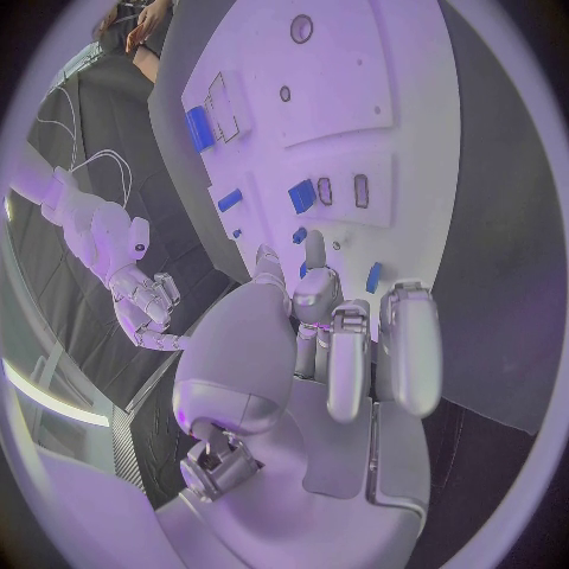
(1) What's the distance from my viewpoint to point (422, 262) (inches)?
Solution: I'd say 4.6 inches.
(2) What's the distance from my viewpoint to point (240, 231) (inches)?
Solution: I'd say 11.4 inches.
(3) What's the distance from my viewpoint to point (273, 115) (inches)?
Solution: I'd say 5.1 inches.
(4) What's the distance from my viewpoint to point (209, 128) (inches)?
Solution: I'd say 7.4 inches.
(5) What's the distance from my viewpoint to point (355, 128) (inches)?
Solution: I'd say 3.6 inches.
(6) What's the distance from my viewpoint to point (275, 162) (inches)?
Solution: I'd say 6.5 inches.
